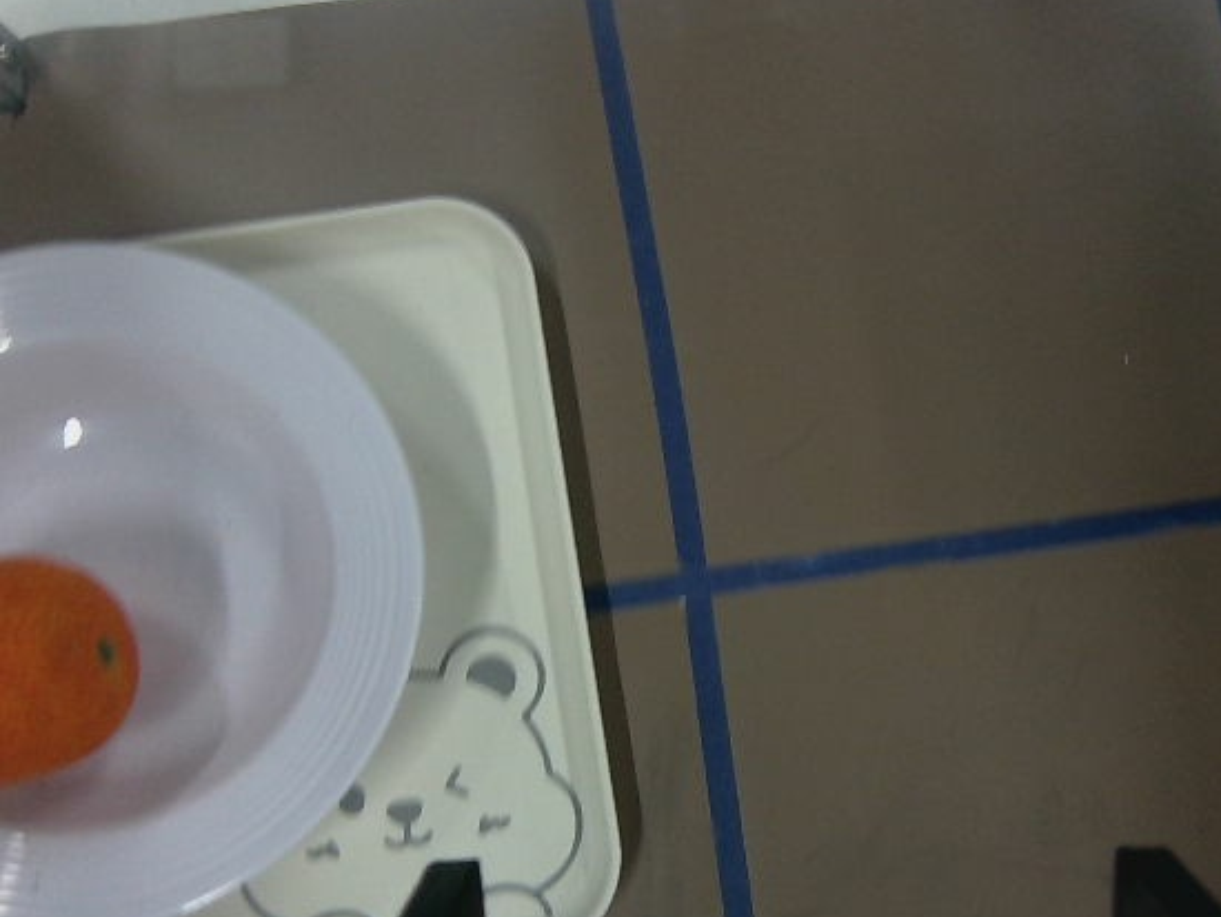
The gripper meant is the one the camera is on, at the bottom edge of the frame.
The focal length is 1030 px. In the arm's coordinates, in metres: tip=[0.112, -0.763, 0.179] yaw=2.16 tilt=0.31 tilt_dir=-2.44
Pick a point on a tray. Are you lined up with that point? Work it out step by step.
Tray: at (485, 771)
Spot straight below the gripper: (775, 787)
Gap right in the image ≈ -0.098 m
Gap up in the image ≈ 0.008 m
Image right, in the arm's axes = (cos(yaw), sin(yaw)) = (cos(2.16), sin(2.16)) = (-0.556, 0.831)
Image up, in the arm's axes = (-sin(yaw), cos(yaw)) = (-0.831, -0.556)
Move = gap right · image right + gap up · image up = -0.098 · (-0.556, 0.831) + 0.008 · (-0.831, -0.556) = (0.048, -0.086) m
New position = tip + move = (0.112, -0.763) + (0.048, -0.086) = (0.160, -0.849) m
Length of the move = √(0.048² + (-0.086)²) = 0.098 m
Lined up (within 0.02 m)? 0.098 ≥ 0.02, so no
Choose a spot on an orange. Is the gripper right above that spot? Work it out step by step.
Orange: at (67, 633)
Spot straight below the gripper: (775, 787)
Gap right in the image ≈ -0.216 m
Gap up in the image ≈ 0.053 m
Image right, in the arm's axes = (cos(yaw), sin(yaw)) = (cos(2.16), sin(2.16)) = (-0.556, 0.831)
Image up, in the arm's axes = (-sin(yaw), cos(yaw)) = (-0.831, -0.556)
Move = gap right · image right + gap up · image up = -0.216 · (-0.556, 0.831) + 0.053 · (-0.831, -0.556) = (0.076, -0.209) m
New position = tip + move = (0.112, -0.763) + (0.076, -0.209) = (0.188, -0.972) m
Length of the move = √(0.076² + (-0.209)²) = 0.222 m
Lined up (within 0.02 m)? 0.222 ≥ 0.02, so no
